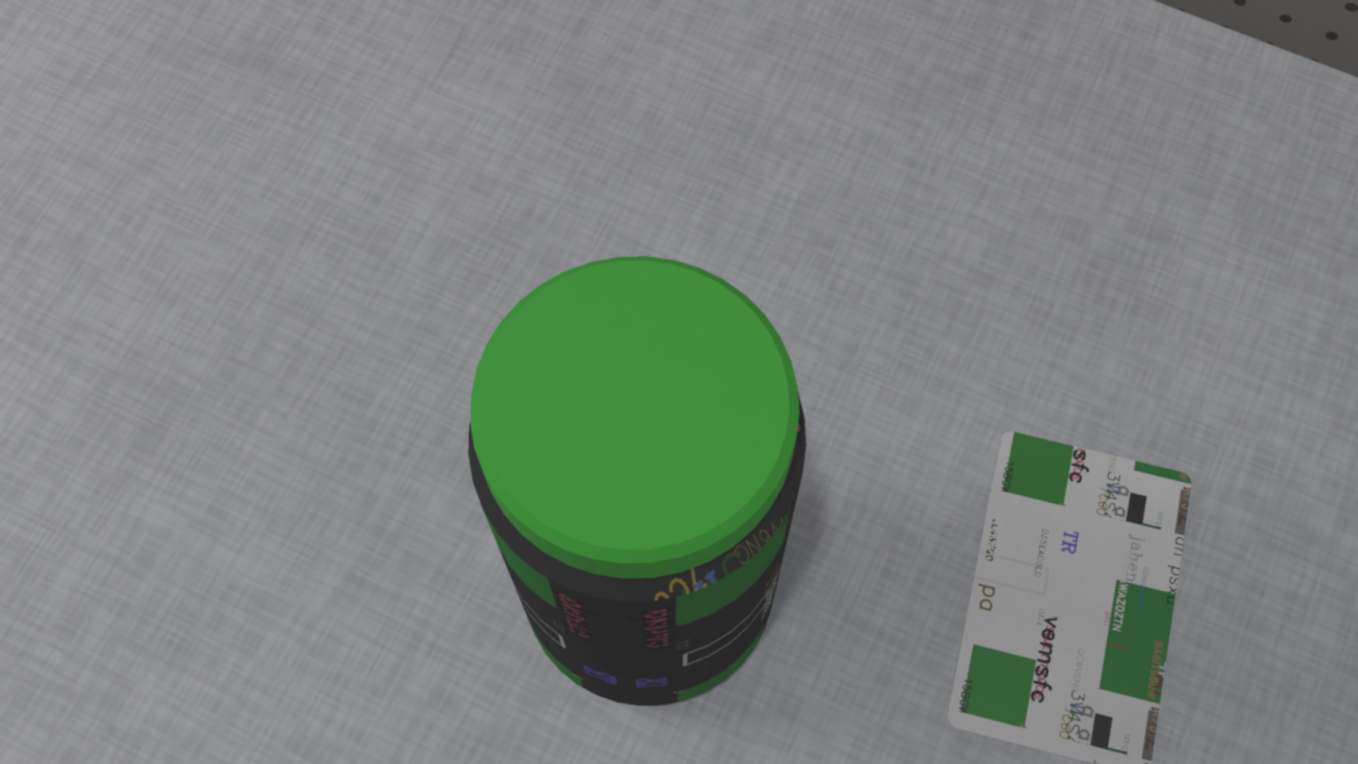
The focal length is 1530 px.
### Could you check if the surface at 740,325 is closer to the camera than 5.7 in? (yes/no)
No

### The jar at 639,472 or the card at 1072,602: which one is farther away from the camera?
The card is further.

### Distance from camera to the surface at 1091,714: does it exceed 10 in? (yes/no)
Yes

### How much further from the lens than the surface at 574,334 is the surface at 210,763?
Just about 4.3 in.

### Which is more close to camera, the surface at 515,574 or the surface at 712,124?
That would be the surface at 515,574.

